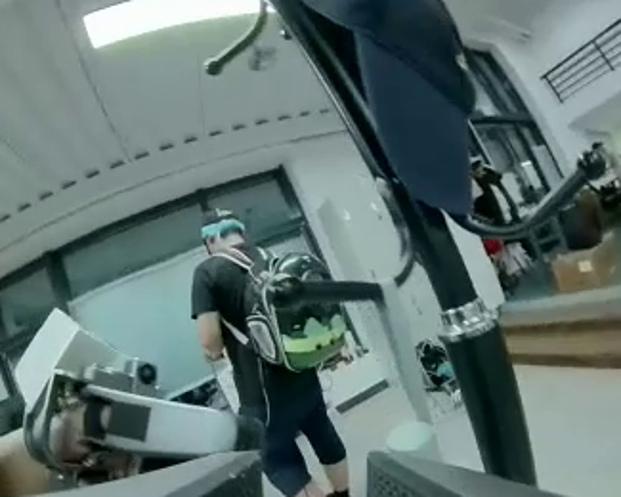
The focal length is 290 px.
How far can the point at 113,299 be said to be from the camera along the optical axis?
8.345ft

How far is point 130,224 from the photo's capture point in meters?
2.81

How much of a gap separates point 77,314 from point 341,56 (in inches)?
128.81

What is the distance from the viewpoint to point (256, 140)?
2919 millimetres

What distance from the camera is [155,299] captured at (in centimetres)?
266.2

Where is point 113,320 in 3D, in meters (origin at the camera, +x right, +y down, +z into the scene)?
(-1.956, 0.628, 2.477)

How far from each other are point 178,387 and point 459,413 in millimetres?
2518

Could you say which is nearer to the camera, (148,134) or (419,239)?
(419,239)

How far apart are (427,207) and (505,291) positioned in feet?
11.43

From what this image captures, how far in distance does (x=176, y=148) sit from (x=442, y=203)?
2976 millimetres

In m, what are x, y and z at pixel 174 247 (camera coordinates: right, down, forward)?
(-1.403, -0.047, 2.876)

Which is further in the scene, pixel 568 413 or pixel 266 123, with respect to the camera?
pixel 266 123

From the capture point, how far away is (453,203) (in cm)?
19.4

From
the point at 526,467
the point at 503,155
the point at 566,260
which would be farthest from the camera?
the point at 503,155

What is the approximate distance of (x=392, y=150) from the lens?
18.3cm

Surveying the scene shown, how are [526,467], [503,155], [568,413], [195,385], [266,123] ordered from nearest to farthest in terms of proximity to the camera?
[526,467], [568,413], [195,385], [266,123], [503,155]

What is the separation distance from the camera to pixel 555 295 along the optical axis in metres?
2.16

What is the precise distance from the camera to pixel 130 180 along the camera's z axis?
2466 mm

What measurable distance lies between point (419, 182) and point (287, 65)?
103.12 inches

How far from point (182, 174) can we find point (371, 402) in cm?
277.1

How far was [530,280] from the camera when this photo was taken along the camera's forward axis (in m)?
2.85

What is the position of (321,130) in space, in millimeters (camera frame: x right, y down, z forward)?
(122, -1301, 3191)

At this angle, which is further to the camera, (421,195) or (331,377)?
(331,377)
